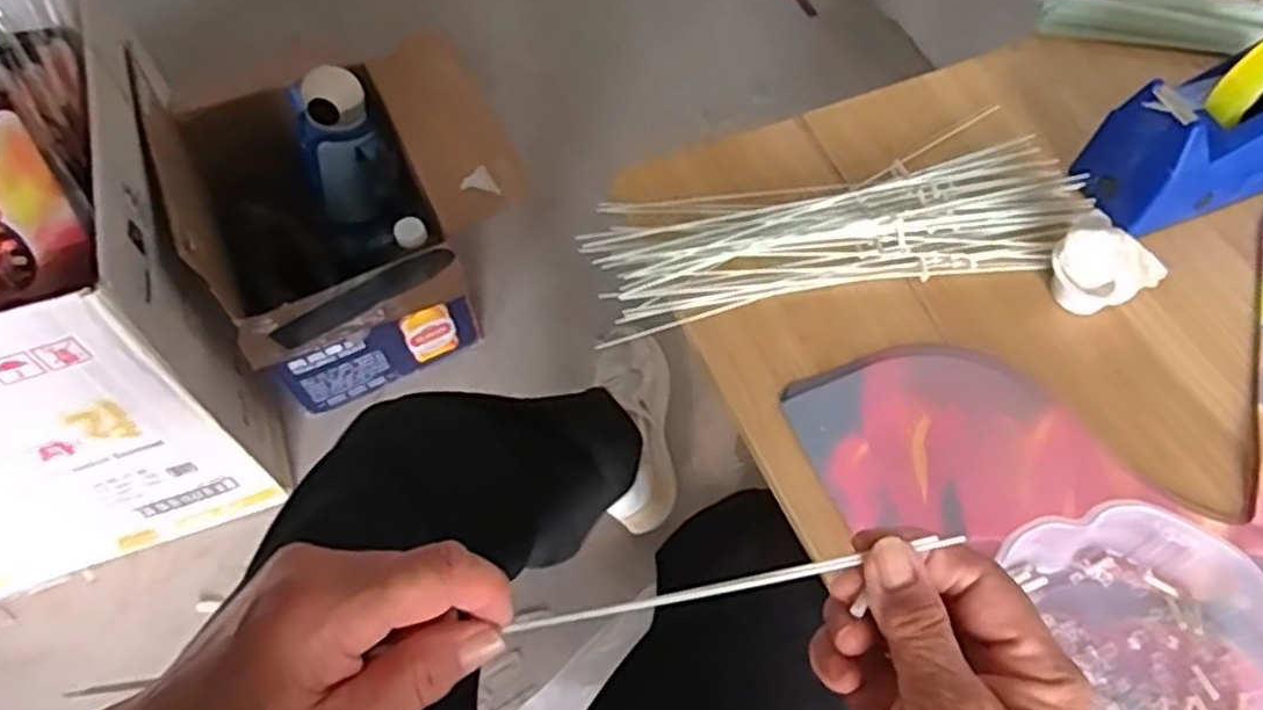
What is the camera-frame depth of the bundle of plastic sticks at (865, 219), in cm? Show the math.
Opposite edges: (592, 265), (1077, 177)
Physical size across the view: about 33.6 cm
Apparent size = sqrt((1077 - 592)^2 + (265 - 177)^2) = 493 px
Focal length: about 840 px
Depth = focal length * physical size / apparent size = 840 * 33.6 / 493 = 57.2 cm
